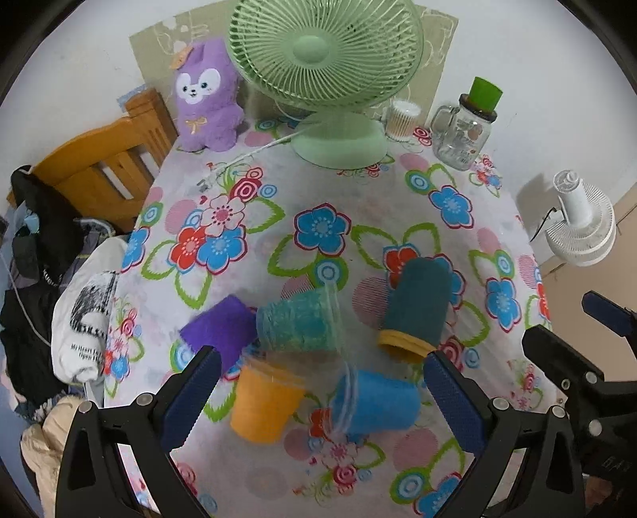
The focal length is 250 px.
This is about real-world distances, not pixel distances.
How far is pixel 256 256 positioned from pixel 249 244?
2.1 centimetres

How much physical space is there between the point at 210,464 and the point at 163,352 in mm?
154

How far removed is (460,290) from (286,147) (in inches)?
14.52

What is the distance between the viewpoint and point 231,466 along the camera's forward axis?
0.685ft

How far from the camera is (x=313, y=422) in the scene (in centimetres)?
23.5

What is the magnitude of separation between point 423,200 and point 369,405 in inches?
12.24

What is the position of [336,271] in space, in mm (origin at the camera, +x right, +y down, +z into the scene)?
(20, -8, 303)

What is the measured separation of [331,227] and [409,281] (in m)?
0.132

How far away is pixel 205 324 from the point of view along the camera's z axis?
0.215 meters

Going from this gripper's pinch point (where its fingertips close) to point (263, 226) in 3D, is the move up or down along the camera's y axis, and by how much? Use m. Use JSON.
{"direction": "up", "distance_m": 0.104}

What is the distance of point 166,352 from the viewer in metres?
0.258

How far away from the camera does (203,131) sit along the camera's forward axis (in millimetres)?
341

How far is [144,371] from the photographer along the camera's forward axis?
245mm

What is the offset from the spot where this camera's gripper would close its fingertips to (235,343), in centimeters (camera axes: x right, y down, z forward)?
(-8.2, 2.9, 8.8)

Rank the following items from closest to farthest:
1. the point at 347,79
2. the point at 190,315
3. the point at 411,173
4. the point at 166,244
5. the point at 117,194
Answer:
the point at 347,79, the point at 190,315, the point at 166,244, the point at 411,173, the point at 117,194

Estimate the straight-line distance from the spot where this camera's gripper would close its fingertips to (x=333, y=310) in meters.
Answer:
0.082

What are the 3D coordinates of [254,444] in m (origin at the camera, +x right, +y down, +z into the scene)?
(-0.074, 0.188, 0.222)

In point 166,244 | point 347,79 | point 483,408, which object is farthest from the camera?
point 166,244

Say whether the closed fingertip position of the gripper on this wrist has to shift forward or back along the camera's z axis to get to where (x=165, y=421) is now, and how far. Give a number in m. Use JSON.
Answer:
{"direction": "back", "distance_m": 0.073}

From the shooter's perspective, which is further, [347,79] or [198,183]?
[198,183]

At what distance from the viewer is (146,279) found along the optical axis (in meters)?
0.293

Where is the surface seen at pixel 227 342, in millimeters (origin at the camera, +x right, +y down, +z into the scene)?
(-89, 61, 215)

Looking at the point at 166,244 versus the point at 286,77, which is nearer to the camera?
the point at 286,77

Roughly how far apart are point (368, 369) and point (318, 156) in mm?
327

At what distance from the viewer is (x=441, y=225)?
1.097ft

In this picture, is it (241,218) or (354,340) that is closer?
(354,340)

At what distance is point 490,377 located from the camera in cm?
24.9
